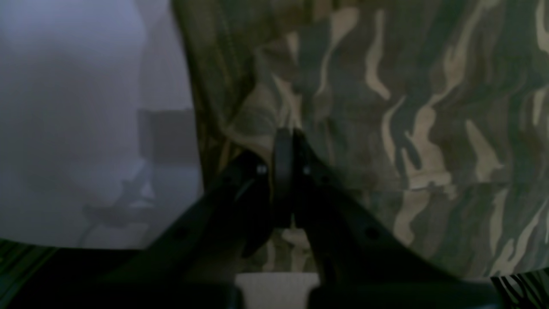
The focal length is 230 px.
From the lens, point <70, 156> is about 16.2 cm away.
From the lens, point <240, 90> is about 13.2 cm away.
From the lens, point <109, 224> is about 18.1 cm away.
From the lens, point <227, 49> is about 12.5 cm away.
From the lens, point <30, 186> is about 17.4 cm away.
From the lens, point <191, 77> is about 13.4 cm away.
